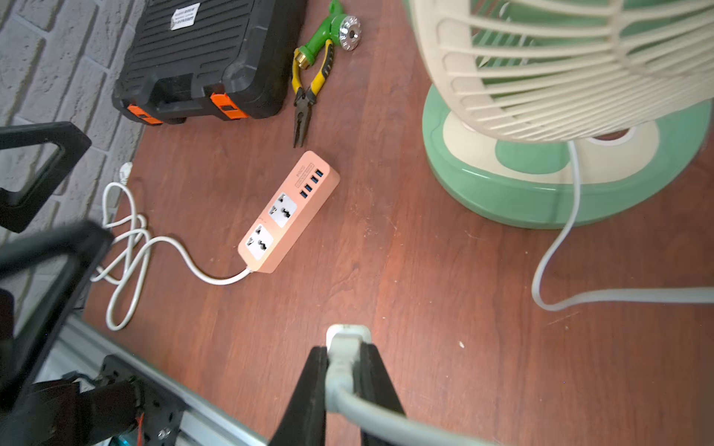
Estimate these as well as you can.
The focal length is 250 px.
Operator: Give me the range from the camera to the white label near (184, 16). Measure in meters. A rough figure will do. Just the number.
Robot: 0.43
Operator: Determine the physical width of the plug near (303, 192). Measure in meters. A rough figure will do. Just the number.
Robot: 0.06
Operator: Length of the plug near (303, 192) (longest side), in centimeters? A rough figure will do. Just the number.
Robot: 16
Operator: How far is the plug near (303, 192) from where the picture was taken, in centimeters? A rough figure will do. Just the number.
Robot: 32
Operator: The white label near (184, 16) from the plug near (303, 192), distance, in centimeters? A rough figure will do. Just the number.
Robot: 39
